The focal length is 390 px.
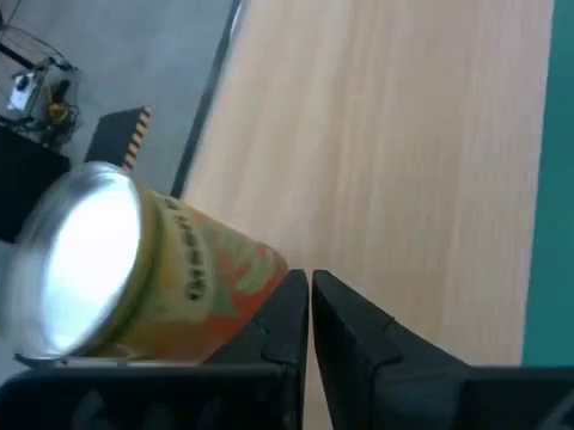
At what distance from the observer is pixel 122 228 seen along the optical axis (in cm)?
11.5

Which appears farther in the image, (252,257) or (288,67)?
(288,67)

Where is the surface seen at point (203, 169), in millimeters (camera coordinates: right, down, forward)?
(-54, -30, 248)

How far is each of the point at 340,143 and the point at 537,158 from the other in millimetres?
88

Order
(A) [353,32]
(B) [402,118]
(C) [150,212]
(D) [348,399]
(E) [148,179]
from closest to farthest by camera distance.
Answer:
(D) [348,399], (C) [150,212], (B) [402,118], (A) [353,32], (E) [148,179]

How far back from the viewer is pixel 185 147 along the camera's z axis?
6.052 feet

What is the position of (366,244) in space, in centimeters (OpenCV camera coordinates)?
(3.6, 1.3, 17.8)

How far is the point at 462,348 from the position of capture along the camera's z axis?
14.5cm

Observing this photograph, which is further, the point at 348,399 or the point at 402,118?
the point at 402,118

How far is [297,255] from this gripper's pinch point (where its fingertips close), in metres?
0.084

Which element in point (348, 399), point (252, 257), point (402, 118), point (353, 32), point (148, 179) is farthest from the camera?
point (148, 179)

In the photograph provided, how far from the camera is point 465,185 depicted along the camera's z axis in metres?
0.165

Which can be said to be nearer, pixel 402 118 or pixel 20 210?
pixel 402 118

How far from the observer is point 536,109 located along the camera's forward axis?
16.2 centimetres

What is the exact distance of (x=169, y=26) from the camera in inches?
90.49

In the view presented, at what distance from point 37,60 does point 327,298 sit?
3.609m

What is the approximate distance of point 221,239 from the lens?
0.151 metres

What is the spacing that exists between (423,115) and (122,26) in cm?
297.4

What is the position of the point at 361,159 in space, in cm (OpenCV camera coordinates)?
(3.7, -2.8, 19.5)

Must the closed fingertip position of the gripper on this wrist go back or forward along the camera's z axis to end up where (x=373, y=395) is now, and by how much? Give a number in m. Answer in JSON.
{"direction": "back", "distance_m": 0.052}

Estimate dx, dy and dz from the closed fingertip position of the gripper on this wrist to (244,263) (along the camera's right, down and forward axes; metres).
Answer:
(-0.023, -0.001, 0.046)

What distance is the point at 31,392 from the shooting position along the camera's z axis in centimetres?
3.4

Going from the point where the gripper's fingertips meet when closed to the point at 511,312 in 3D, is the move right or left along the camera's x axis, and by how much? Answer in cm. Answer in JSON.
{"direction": "right", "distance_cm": 7.5}

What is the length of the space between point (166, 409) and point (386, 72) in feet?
0.670

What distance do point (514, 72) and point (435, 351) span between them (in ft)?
0.516

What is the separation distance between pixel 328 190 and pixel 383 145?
35 millimetres

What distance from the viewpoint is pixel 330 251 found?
0.186 metres
